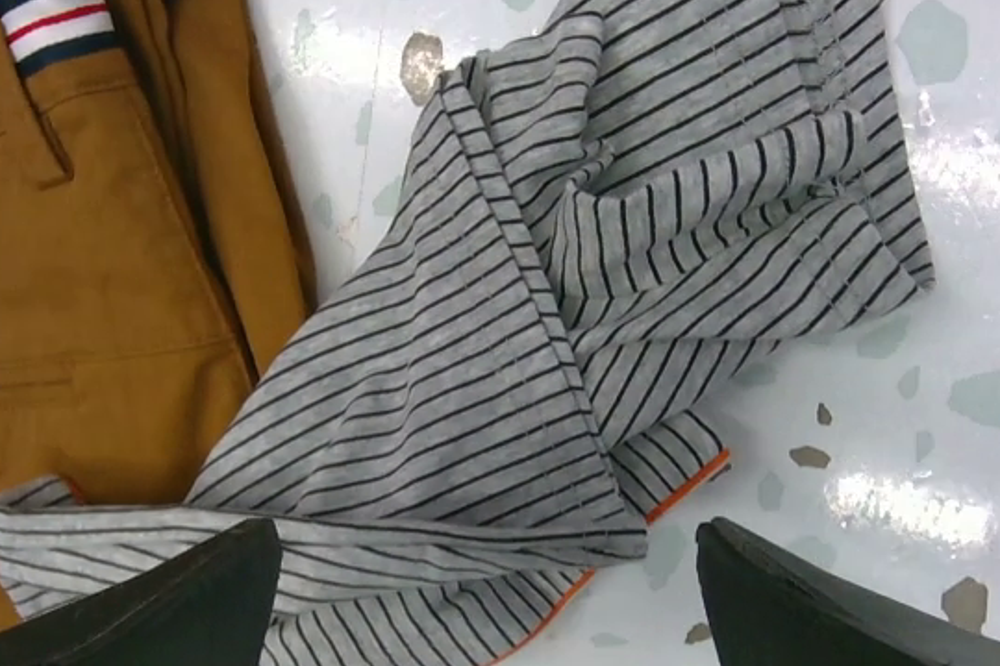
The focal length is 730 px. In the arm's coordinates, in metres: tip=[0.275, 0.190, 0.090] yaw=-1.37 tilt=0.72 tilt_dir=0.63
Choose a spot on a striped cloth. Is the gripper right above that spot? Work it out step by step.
Striped cloth: pixel (654, 191)
Spot straight below the gripper: (548, 471)
Offset right in the picture ≈ 0.024 m
Offset up in the picture ≈ 0.070 m
Picture right, in the arm's axes = (cos(yaw), sin(yaw)) = (cos(-1.37), sin(-1.37)) = (0.199, -0.980)
Picture up, in the arm's axes = (-sin(yaw), cos(yaw)) = (0.980, 0.199)
Move = offset right · picture right + offset up · picture up = 0.024 · (0.199, -0.980) + 0.070 · (0.980, 0.199) = (0.073, -0.010) m
Goal = tip + move = (0.275, 0.190) + (0.073, -0.010) = (0.348, 0.180) m
Length of the move = √(0.073² + (-0.010)²) = 0.074 m
Lined up (within 0.02 m)? 0.074 ≥ 0.02, so no
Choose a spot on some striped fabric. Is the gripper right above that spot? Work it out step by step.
Striped fabric: pixel (50, 24)
Spot straight below the gripper: (548, 471)
Offset right in the picture ≈ -0.129 m
Offset up in the picture ≈ 0.115 m
Picture right, in the arm's axes = (cos(yaw), sin(yaw)) = (cos(-1.37), sin(-1.37)) = (0.199, -0.980)
Picture up, in the arm's axes = (-sin(yaw), cos(yaw)) = (0.980, 0.199)
Move = offset right · picture right + offset up · picture up = -0.129 · (0.199, -0.980) + 0.115 · (0.980, 0.199) = (0.087, 0.149) m
Goal = tip + move = (0.275, 0.190) + (0.087, 0.149) = (0.362, 0.339) m
Length of the move = √(0.087² + 0.149²) = 0.173 m
Lined up (within 0.02 m)? 0.173 ≥ 0.02, so no
